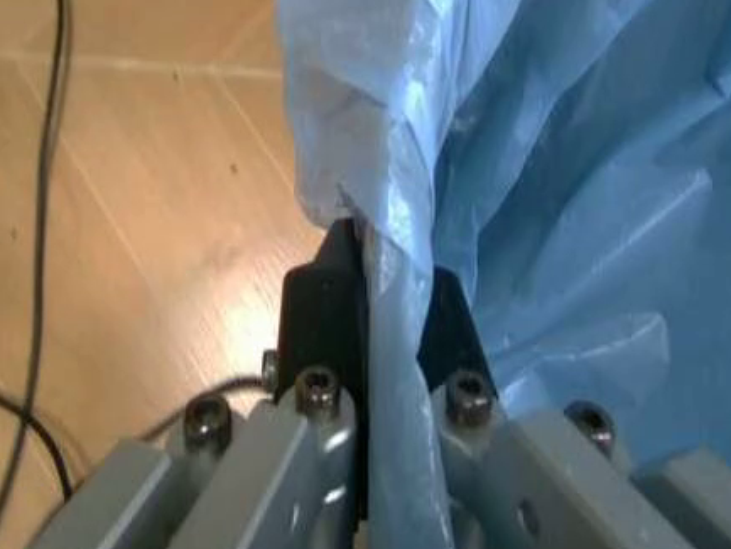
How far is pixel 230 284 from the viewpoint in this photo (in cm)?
48.5

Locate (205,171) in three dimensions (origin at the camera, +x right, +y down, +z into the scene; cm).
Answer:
(-15.1, -7.3, 49.8)

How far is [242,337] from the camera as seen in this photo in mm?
479

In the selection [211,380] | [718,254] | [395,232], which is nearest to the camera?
[395,232]

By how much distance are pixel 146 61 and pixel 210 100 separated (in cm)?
7.2

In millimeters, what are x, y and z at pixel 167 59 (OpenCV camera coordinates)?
(-193, -157, 512)

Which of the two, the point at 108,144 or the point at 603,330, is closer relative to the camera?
the point at 603,330

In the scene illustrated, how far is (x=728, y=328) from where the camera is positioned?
0.731 ft

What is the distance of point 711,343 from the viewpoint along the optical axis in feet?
0.742

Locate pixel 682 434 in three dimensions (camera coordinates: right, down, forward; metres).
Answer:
(0.127, 0.048, 0.232)

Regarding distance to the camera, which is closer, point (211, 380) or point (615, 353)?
point (615, 353)

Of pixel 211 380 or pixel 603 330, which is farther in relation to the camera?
pixel 211 380

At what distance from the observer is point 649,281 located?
0.232m

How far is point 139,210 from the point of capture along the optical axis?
1.601ft

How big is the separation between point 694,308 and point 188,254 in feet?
1.280

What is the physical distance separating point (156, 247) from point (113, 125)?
101 millimetres

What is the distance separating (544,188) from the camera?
228 mm

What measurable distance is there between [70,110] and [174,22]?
0.392 feet

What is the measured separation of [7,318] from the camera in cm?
46.3

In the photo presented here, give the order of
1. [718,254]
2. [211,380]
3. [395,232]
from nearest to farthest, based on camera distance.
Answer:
[395,232]
[718,254]
[211,380]

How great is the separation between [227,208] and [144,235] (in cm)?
7.8

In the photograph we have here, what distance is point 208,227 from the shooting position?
1.610 ft

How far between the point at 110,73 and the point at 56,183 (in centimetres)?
9.5
